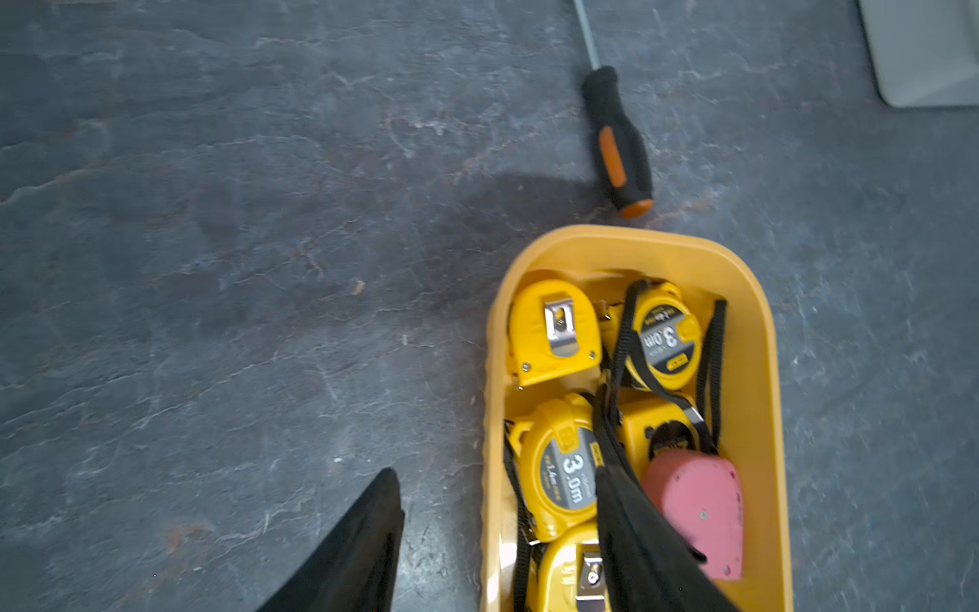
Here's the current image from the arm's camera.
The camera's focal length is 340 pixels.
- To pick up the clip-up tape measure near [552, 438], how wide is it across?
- 46mm
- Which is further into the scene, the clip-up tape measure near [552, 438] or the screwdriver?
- the screwdriver
